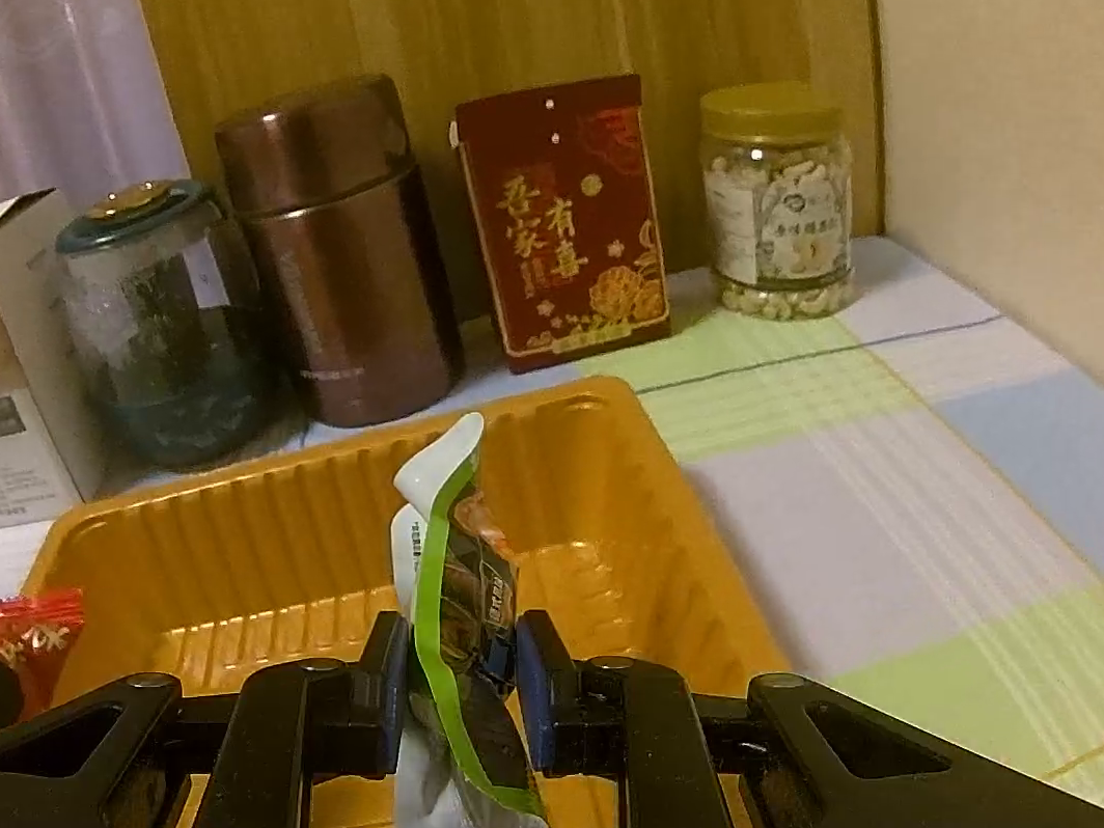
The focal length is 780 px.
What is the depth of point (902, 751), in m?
0.070
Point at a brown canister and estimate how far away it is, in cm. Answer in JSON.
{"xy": [327, 195], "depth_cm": 40.5}
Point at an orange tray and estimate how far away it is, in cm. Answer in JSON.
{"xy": [217, 575], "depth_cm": 34.2}
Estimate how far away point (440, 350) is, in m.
0.470
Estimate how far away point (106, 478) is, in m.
0.476
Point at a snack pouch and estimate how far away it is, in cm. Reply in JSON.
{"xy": [465, 776], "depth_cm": 11.5}
